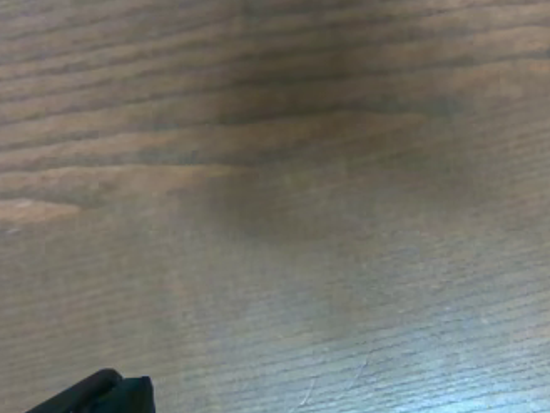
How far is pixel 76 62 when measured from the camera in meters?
0.270

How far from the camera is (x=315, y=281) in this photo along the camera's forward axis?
24.0cm

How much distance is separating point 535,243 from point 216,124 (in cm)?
15.3

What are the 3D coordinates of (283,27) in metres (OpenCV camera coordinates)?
(0.005, -0.082, 0.254)

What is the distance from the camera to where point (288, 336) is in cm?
24.0

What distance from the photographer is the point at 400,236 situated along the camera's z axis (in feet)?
0.771

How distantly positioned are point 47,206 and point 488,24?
0.713 ft

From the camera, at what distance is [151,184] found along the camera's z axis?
258 mm

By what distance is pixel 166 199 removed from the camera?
25.6 cm

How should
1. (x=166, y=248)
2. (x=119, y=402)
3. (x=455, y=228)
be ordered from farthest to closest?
(x=166, y=248)
(x=455, y=228)
(x=119, y=402)

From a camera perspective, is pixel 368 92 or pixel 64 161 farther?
pixel 64 161

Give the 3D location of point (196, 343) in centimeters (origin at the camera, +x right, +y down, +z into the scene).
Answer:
(-3.3, 6.0, 24.7)

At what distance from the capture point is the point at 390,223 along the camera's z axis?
23.7 cm

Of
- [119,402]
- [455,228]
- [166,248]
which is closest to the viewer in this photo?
[119,402]

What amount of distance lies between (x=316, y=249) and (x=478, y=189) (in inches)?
3.03

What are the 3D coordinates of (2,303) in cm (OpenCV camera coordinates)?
(-11.9, 4.3, 26.4)

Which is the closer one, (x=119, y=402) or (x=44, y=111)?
(x=119, y=402)

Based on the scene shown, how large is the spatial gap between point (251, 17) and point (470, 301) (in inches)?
6.43

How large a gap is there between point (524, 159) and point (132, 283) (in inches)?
7.20

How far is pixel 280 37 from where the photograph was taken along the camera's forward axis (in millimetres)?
254

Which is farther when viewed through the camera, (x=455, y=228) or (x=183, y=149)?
(x=183, y=149)

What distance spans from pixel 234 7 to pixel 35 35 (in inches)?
3.69

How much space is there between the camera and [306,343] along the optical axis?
0.238 meters
